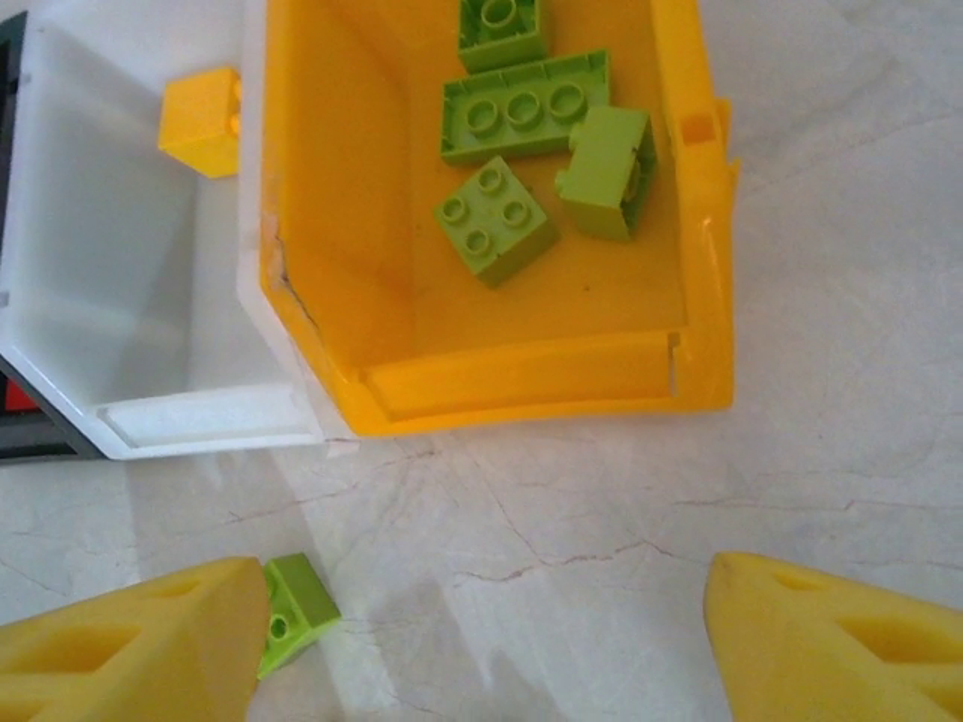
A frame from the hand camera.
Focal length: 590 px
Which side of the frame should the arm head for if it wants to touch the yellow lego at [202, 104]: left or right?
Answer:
left
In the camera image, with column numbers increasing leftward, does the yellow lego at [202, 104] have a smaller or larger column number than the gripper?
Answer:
larger
